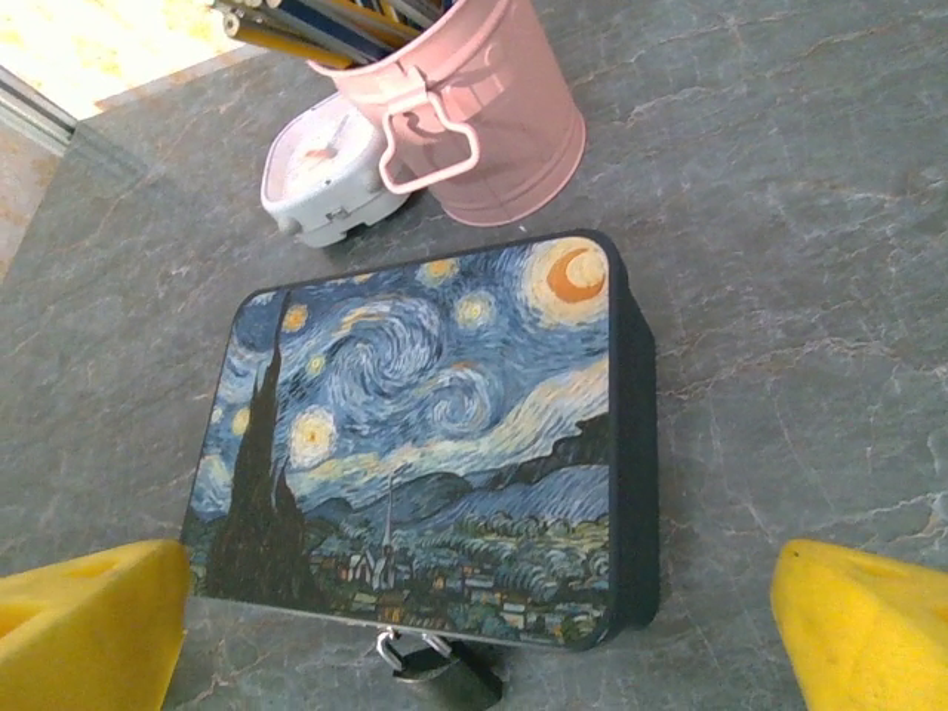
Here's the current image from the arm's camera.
tool tip to the padlock at pixel x=440, y=670 (cm): 13.9
